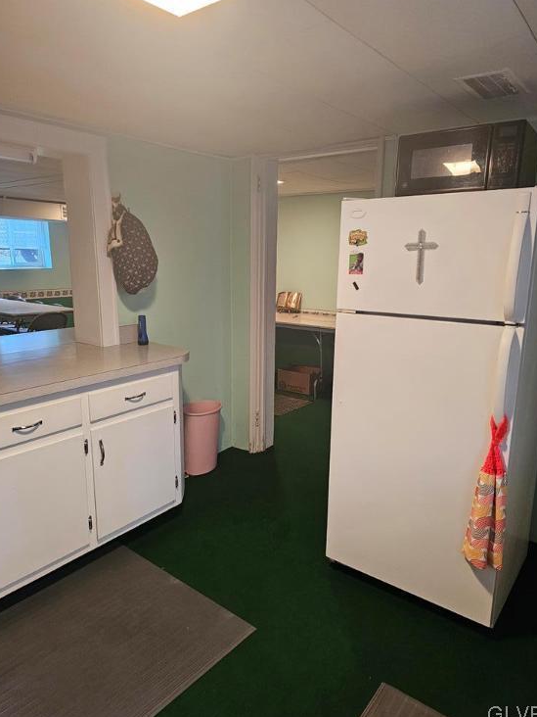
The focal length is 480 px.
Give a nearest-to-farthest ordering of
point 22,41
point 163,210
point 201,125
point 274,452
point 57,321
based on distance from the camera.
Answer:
point 22,41 < point 201,125 < point 163,210 < point 274,452 < point 57,321

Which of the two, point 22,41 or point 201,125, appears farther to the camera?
point 201,125

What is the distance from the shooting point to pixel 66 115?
2273mm

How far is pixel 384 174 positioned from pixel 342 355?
1.17 metres

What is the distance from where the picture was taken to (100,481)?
89.6 inches

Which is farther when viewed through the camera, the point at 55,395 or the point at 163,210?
the point at 163,210

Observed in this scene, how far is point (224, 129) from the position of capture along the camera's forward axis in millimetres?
2499

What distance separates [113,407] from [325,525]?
133 cm

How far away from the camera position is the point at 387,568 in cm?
215

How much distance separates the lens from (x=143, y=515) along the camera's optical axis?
2518mm

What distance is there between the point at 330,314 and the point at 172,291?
2634mm

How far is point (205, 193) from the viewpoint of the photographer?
10.5 feet

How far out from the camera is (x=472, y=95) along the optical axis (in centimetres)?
192

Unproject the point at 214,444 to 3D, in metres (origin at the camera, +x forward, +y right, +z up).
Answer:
(3.33, -0.37, -0.59)

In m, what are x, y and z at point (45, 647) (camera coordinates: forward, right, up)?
(1.85, -0.86, -1.11)

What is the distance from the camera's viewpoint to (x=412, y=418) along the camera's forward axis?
1.97 metres

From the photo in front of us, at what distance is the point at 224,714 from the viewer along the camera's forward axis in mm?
1594

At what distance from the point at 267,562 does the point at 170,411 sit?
921 millimetres

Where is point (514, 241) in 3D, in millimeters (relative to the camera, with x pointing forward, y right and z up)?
(1613, 822, 391)

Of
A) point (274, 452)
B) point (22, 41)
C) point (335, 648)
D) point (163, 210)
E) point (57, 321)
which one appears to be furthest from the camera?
point (57, 321)

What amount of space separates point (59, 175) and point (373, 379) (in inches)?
169

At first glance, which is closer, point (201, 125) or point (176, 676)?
point (176, 676)

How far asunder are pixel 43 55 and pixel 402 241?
4.62 feet
